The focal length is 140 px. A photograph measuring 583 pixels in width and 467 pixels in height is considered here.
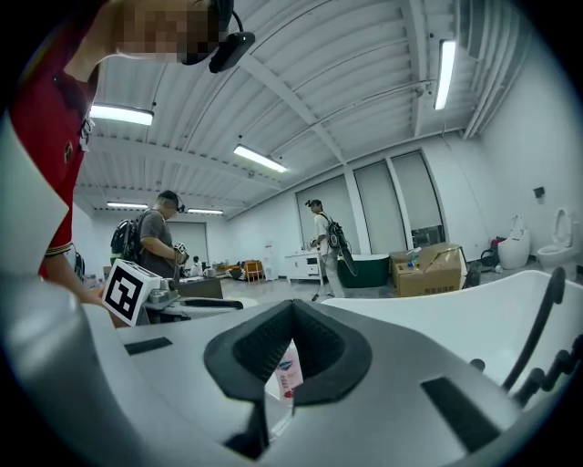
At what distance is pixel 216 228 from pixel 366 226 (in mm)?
5300

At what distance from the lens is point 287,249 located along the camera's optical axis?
13.914 ft

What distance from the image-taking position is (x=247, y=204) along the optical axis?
201.17 inches

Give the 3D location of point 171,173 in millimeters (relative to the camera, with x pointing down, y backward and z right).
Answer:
(-1336, -2444, -2797)

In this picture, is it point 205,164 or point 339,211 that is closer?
point 205,164

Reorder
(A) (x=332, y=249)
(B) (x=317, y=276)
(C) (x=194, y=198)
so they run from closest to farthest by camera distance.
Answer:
(A) (x=332, y=249) → (B) (x=317, y=276) → (C) (x=194, y=198)

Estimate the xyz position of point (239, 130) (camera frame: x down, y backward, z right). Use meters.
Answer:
(-1.681, -1.920, -0.894)

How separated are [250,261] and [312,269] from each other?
101.72 inches

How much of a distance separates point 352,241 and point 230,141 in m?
3.363

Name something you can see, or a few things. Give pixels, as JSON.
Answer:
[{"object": "white bathtub", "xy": [436, 320]}, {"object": "pale bottle", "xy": [287, 370]}]

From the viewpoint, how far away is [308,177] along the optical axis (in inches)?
139.98

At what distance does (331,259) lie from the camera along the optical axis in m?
1.908

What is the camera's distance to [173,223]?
4173 millimetres

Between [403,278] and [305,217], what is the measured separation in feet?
9.697

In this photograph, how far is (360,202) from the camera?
2993mm

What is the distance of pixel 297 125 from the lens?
2018mm

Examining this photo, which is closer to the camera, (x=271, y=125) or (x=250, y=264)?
(x=271, y=125)

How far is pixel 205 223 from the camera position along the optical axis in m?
5.059
